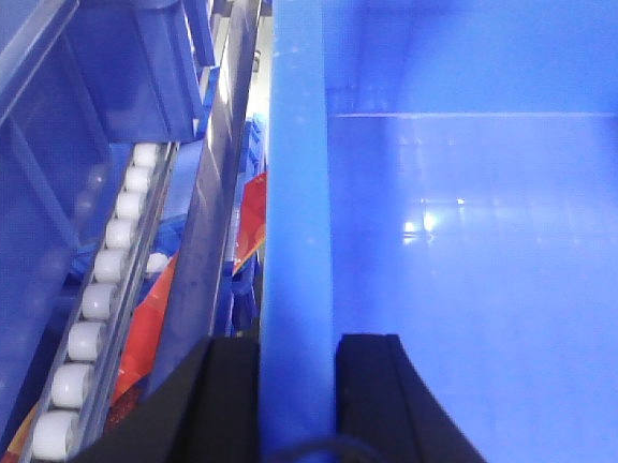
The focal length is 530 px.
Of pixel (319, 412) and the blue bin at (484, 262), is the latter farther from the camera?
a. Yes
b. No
a.
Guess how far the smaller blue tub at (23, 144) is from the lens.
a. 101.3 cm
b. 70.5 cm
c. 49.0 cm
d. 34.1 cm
d.
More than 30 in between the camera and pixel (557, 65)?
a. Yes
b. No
b.
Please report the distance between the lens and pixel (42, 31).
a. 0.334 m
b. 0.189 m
a.
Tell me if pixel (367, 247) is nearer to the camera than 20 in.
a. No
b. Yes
b.
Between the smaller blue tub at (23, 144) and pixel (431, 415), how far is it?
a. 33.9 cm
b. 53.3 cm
a.
